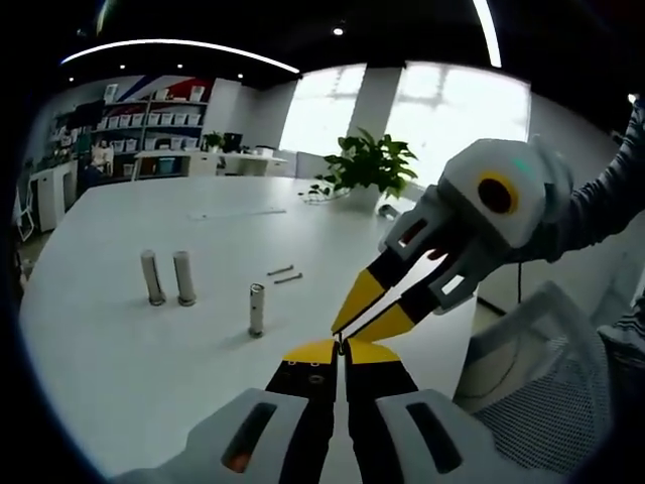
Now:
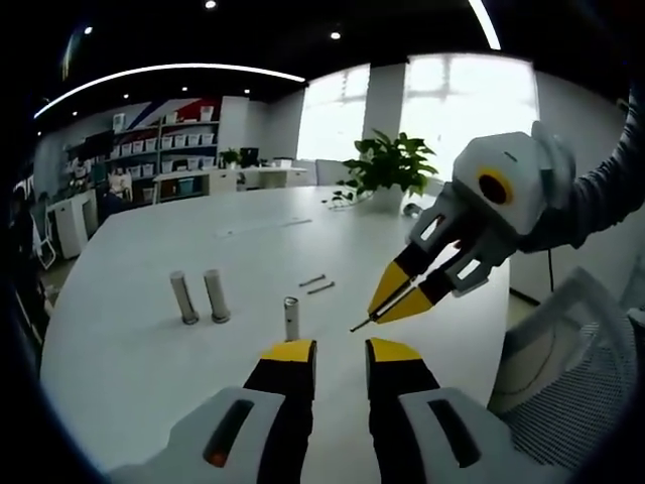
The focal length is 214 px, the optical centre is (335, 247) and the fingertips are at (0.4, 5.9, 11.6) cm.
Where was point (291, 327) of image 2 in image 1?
[255, 315]
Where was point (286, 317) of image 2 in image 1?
[251, 304]
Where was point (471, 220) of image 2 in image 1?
[456, 229]
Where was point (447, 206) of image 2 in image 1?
[431, 211]
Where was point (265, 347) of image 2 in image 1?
[230, 334]
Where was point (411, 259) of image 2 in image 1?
[386, 267]
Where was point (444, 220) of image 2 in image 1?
[426, 226]
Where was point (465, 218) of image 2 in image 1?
[449, 226]
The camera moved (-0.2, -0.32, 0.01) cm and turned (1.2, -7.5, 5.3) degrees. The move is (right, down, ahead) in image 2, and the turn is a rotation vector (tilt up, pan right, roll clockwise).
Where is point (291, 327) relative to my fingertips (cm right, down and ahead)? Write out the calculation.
Match in image 1: (255, 315)
Lens distortion: small
Without the rotation = (255, 315) rotated by (-1.2, 7.5, -5.3) degrees = (292, 323)
Parallax in y = 323 − 327 = -4 px, too small to triangulate
Depth by eye ≈ 19.9 cm
Right of the camera ≈ -4.4 cm
Down from the camera ≈ 8.0 cm
Offset = (right, down, depth) − fingertips = (-4.4, 8.0, 19.9) − (0.4, 5.9, 11.6) = (-4.8, 2.1, 8.3) cm
Between the fingers? no
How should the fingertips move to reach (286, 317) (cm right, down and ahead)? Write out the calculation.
Match in image 1: (251, 304)
Lens distortion: small
Without the rotation = (251, 304) rotated by (-1.2, 7.5, -5.3) degrees = (287, 312)
Parallax in y = 312 − 317 = -5 px, too small to triangulate
Depth by eye ≈ 19.4 cm
Right of the camera ≈ -4.7 cm
Down from the camera ≈ 6.7 cm
Offset = (right, down, depth) − fingertips = (-4.7, 6.7, 19.4) − (0.4, 5.9, 11.6) = (-5.1, 0.8, 7.8) cm
Between the fingers? no
